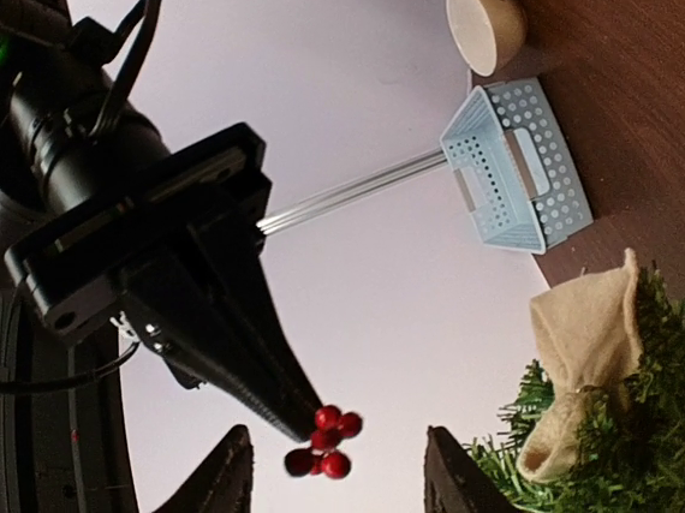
<question>Swinging the camera right or left would put the beige bow at pixel (584, 320) farther from the centre of view. Which is it?</question>
<answer>Left</answer>
<question>Which way would a fan aimed from the beige bow at pixel (584, 320) at the red ball at pixel (337, 465) push the air, left or right as seen by the camera?</question>
<answer>Left</answer>
